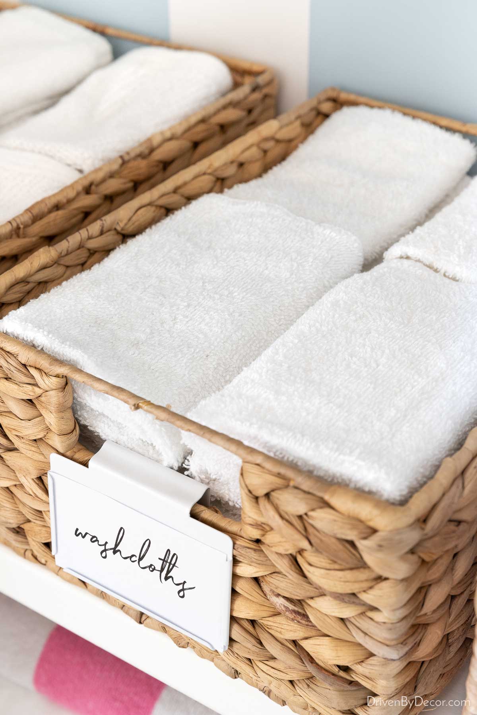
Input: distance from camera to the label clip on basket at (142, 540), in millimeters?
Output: The estimated depth of the label clip on basket at (142, 540) from the camera is 448 millimeters.
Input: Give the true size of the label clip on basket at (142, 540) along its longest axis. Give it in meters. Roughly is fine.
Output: End to end, the label clip on basket at (142, 540) spans about 0.09 meters.
